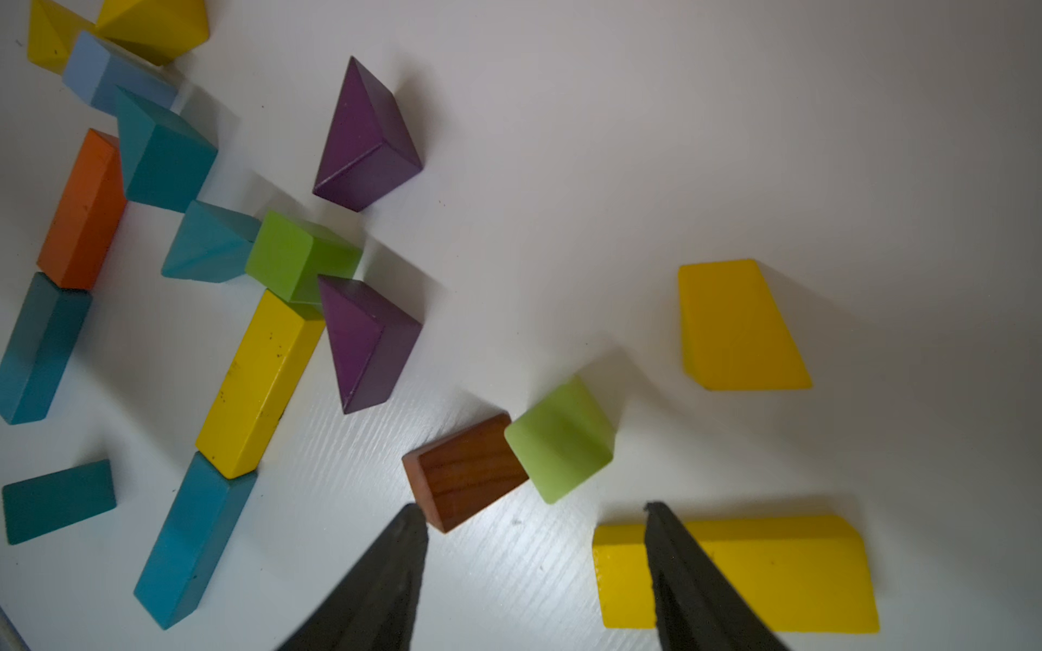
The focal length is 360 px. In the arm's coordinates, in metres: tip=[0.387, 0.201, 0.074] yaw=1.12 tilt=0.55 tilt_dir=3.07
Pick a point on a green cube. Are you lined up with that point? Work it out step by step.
Green cube: at (562, 437)
Where the gripper would land: (553, 475)
Offset right in the image ≈ 0.004 m
Offset up in the image ≈ 0.013 m
Image right, in the arm's axes = (cos(yaw), sin(yaw)) = (cos(1.12), sin(1.12)) = (0.436, 0.900)
Image up, in the arm's axes = (-sin(yaw), cos(yaw)) = (-0.900, 0.436)
Move = offset right × image right + offset up × image up = 0.004 × (0.436, 0.900) + 0.013 × (-0.900, 0.436) = (-0.010, 0.009) m
Target = tip + move = (0.387, 0.201) + (-0.010, 0.009) = (0.377, 0.210) m
Distance to move = √((-0.010)² + 0.009²) = 0.013 m
Lined up (within 0.02 m)? 0.013 < 0.02, so yes
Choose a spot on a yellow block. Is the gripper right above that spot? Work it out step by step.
Yellow block: at (284, 331)
Where the gripper would land: (553, 475)
Offset right in the image ≈ -0.138 m
Offset up in the image ≈ 0.048 m
Image right, in the arm's axes = (cos(yaw), sin(yaw)) = (cos(1.12), sin(1.12)) = (0.436, 0.900)
Image up, in the arm's axes = (-sin(yaw), cos(yaw)) = (-0.900, 0.436)
Move = offset right × image right + offset up × image up = -0.138 × (0.436, 0.900) + 0.048 × (-0.900, 0.436) = (-0.103, -0.103) m
Target = tip + move = (0.387, 0.201) + (-0.103, -0.103) = (0.284, 0.098) m
Distance to move = √((-0.103)² + (-0.103)²) = 0.146 m
Lined up (within 0.02 m)? 0.146 ≥ 0.02, so no
